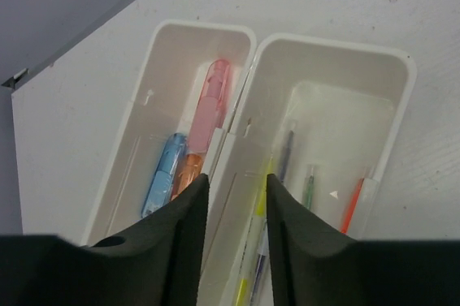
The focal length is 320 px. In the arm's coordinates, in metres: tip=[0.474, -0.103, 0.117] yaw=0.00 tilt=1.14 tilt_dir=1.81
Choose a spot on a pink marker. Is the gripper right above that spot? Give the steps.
Pink marker: at (210, 105)
Where the gripper would land: (302, 206)
Error right in the image ≈ -0.073 m
Error up in the image ≈ 0.086 m
Image right, in the arm's axes = (cos(yaw), sin(yaw)) = (cos(0.00), sin(0.00)) = (1.000, 0.000)
Image up, in the arm's axes = (-sin(yaw), cos(yaw)) = (0.000, 1.000)
Move = error right × image right + error up × image up = -0.073 × (1.000, 0.000) + 0.086 × (0.000, 1.000) = (-0.073, 0.086) m
New position = tip + move = (0.474, -0.103) + (-0.073, 0.086) = (0.401, -0.017) m
Distance to move = √((-0.073)² + 0.086²) = 0.113 m
Lined up (within 0.02 m)? 0.113 ≥ 0.02, so no
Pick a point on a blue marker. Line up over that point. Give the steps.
Blue marker: at (163, 176)
Where the gripper would land: (302, 206)
Error right in the image ≈ -0.119 m
Error up in the image ≈ 0.027 m
Image right, in the arm's axes = (cos(yaw), sin(yaw)) = (cos(0.00), sin(0.00)) = (1.000, 0.000)
Image up, in the arm's axes = (-sin(yaw), cos(yaw)) = (0.000, 1.000)
Move = error right × image right + error up × image up = -0.119 × (1.000, 0.000) + 0.027 × (0.000, 1.000) = (-0.119, 0.027) m
New position = tip + move = (0.474, -0.103) + (-0.119, 0.027) = (0.355, -0.076) m
Distance to move = √((-0.119)² + 0.027²) = 0.122 m
Lined up before moving (within 0.02 m)? 0.122 ≥ 0.02, so no
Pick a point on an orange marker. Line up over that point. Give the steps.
Orange marker: at (187, 174)
Where the gripper would land: (302, 206)
Error right in the image ≈ -0.096 m
Error up in the image ≈ 0.028 m
Image right, in the arm's axes = (cos(yaw), sin(yaw)) = (cos(0.00), sin(0.00)) = (1.000, 0.000)
Image up, in the arm's axes = (-sin(yaw), cos(yaw)) = (0.000, 1.000)
Move = error right × image right + error up × image up = -0.096 × (1.000, 0.000) + 0.028 × (0.000, 1.000) = (-0.096, 0.028) m
New position = tip + move = (0.474, -0.103) + (-0.096, 0.028) = (0.378, -0.075) m
Distance to move = √((-0.096)² + 0.028²) = 0.100 m
Lined up before moving (within 0.02 m)? 0.100 ≥ 0.02, so no
